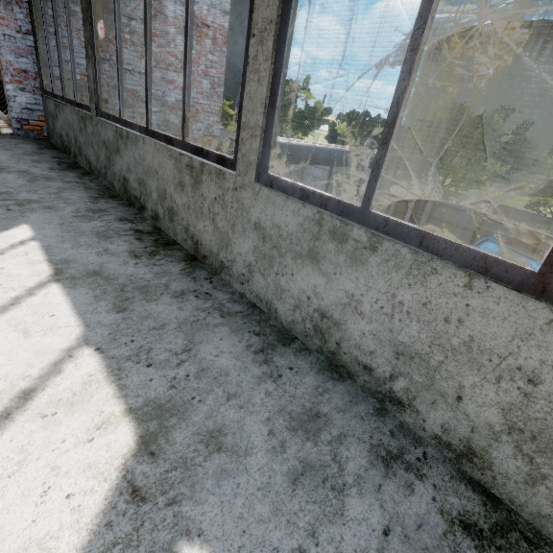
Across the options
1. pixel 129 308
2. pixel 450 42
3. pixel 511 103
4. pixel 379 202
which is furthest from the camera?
pixel 450 42

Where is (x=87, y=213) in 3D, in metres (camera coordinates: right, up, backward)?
(-1.91, 0.64, -3.11)

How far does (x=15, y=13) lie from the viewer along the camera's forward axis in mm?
5212

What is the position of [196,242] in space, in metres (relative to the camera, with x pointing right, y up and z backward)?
(-0.68, 0.29, -2.62)

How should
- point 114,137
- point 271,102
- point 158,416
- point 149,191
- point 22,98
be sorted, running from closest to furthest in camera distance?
1. point 158,416
2. point 271,102
3. point 149,191
4. point 114,137
5. point 22,98

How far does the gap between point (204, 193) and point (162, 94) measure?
6.52 meters

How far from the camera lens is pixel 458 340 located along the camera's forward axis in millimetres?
1229

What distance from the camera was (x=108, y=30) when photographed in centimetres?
610

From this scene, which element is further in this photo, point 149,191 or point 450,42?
point 450,42

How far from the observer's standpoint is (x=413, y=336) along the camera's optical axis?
136 cm

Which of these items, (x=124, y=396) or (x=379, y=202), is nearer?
(x=124, y=396)

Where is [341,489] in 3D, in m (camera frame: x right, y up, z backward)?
(0.24, -0.80, -1.17)

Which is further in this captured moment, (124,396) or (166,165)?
(166,165)

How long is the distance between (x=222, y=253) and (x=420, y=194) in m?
15.3

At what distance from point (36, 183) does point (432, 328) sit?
444 cm

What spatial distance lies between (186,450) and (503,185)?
86.4 m

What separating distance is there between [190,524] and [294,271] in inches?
48.3

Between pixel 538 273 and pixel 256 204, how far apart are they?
4.71 feet

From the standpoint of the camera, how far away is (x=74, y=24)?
5.74 m

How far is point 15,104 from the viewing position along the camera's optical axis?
18.8 feet

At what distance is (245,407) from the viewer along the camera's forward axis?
141cm

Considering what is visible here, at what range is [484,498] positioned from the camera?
1.23m

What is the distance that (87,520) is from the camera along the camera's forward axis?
0.96 m
